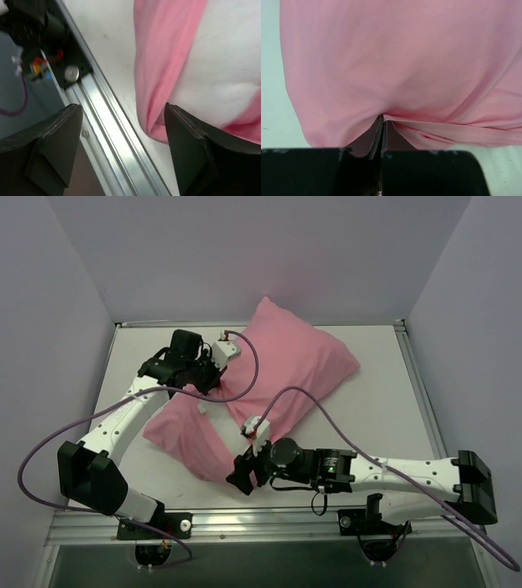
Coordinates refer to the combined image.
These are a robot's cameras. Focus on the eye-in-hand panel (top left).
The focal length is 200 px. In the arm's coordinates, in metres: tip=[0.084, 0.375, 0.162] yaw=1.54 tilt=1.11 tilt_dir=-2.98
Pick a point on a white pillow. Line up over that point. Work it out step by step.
White pillow: at (247, 35)
Where the gripper would land: (160, 116)
Offset right in the image: about 0.096 m
Offset up in the image: about 0.059 m
Image right, in the arm's axes = (cos(yaw), sin(yaw)) = (cos(1.54), sin(1.54)) = (0.031, 1.000)
Image up, in the arm's axes = (-sin(yaw), cos(yaw)) = (-1.000, 0.031)
Move = offset right * image right + offset up * image up = 0.096 * (0.031, 1.000) + 0.059 * (-1.000, 0.031) = (-0.056, 0.098) m
Target = tip + move = (0.084, 0.375) + (-0.056, 0.098) = (0.028, 0.473) m
Distance to move = sqrt((-0.056)^2 + 0.098^2) = 0.113 m
Lined up to begin with (within 0.02 m)? 0.113 >= 0.02, so no
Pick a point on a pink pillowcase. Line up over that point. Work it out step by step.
Pink pillowcase: at (165, 35)
Where the gripper would land: (160, 116)
Offset right in the image: about 0.031 m
Offset up in the image: about 0.068 m
Image right, in the arm's axes = (cos(yaw), sin(yaw)) = (cos(1.54), sin(1.54)) = (0.031, 1.000)
Image up, in the arm's axes = (-sin(yaw), cos(yaw)) = (-1.000, 0.031)
Move = offset right * image right + offset up * image up = 0.031 * (0.031, 1.000) + 0.068 * (-1.000, 0.031) = (-0.067, 0.033) m
Target = tip + move = (0.084, 0.375) + (-0.067, 0.033) = (0.017, 0.408) m
Distance to move = sqrt((-0.067)^2 + 0.033^2) = 0.075 m
Lined up to begin with (within 0.02 m)? 0.075 >= 0.02, so no
